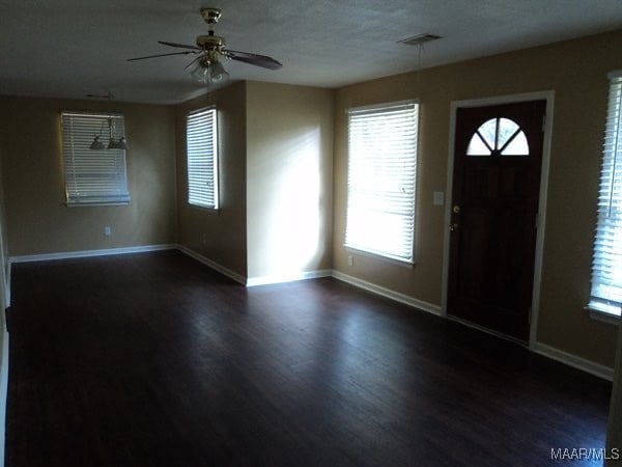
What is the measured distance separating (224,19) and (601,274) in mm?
3177

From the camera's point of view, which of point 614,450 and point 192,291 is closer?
point 614,450

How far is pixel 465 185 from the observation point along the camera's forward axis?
4426mm

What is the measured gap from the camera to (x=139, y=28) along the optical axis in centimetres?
337

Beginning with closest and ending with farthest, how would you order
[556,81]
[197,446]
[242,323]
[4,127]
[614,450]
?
[614,450] < [197,446] < [556,81] < [242,323] < [4,127]

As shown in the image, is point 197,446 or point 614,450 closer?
point 614,450

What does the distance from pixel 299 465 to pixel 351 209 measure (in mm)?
3838

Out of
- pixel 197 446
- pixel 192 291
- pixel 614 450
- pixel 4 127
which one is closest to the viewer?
pixel 614 450

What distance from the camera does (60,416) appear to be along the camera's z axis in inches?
112

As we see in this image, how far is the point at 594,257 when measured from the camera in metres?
3.45

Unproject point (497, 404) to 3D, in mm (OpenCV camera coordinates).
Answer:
(1190, 1091, 3033)

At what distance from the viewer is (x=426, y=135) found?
4.80m

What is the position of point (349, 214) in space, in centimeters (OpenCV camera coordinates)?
(49, -24, 594)

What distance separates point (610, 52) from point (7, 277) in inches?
249

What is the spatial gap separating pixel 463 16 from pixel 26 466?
3.58 metres

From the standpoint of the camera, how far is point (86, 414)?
287 centimetres

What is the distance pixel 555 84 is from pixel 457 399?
2.46m

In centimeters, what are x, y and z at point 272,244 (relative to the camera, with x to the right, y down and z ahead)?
(-48, 14, 590)

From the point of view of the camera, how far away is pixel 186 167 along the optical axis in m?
7.61

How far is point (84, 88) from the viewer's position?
6.18 meters

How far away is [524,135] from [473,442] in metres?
2.48

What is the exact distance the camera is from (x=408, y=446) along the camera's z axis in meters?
2.57

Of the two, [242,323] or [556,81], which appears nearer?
[556,81]
